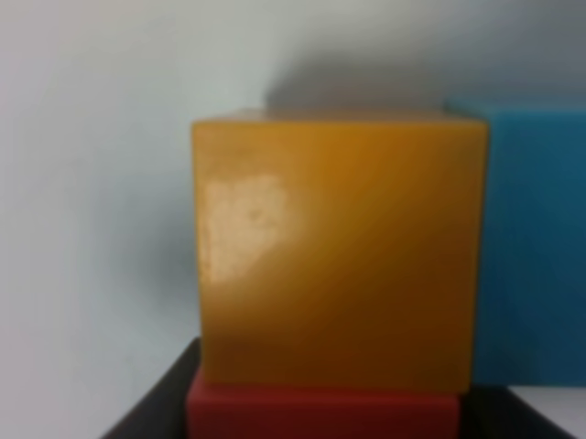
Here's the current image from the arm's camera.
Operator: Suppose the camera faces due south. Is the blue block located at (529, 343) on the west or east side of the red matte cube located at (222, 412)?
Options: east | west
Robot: west
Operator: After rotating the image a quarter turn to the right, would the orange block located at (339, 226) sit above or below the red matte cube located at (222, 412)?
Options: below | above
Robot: below
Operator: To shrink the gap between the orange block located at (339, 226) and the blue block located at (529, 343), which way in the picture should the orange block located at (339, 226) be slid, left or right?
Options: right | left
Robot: right
